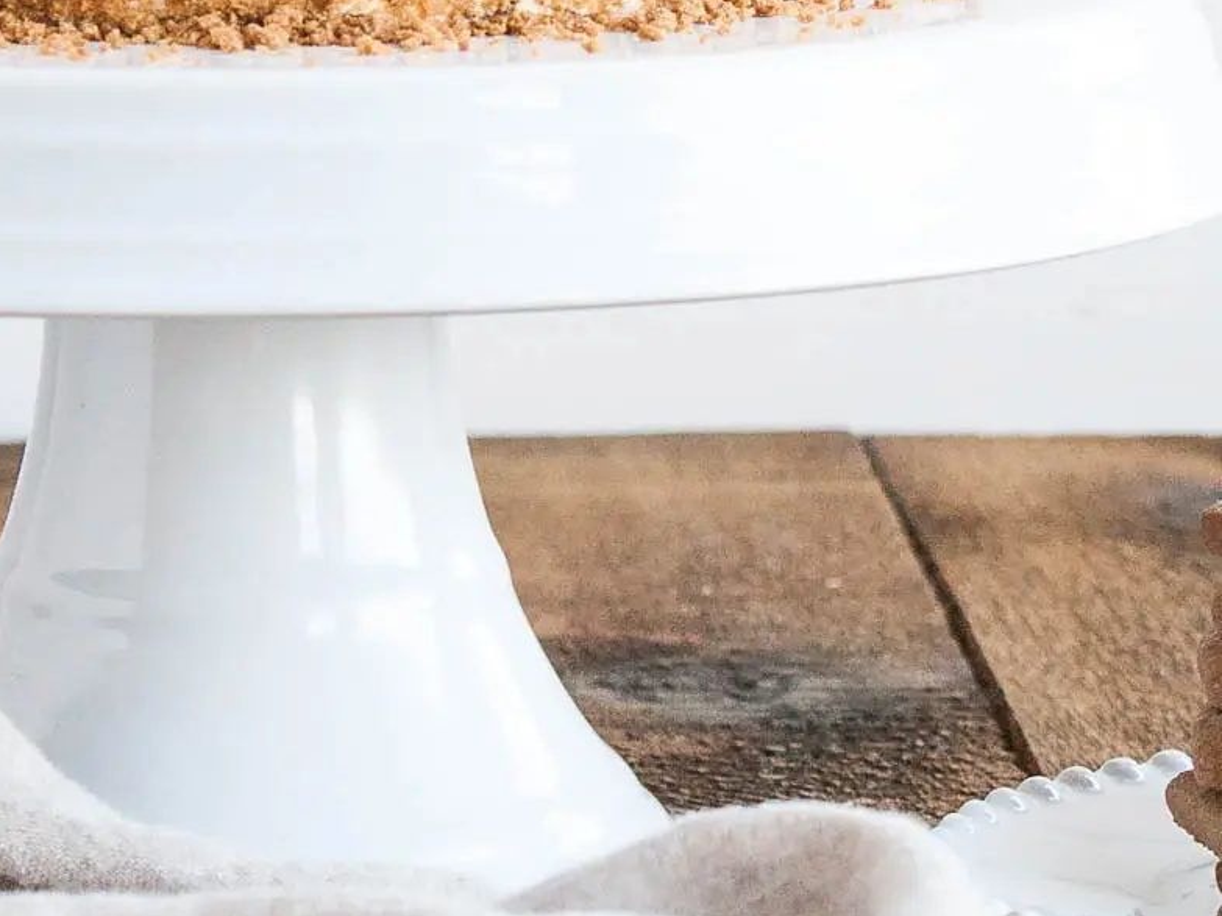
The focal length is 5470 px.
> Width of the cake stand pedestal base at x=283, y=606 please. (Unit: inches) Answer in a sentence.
A grasp on the cake stand pedestal base at x=283, y=606 requires a jaw opening of about 4.2 inches.
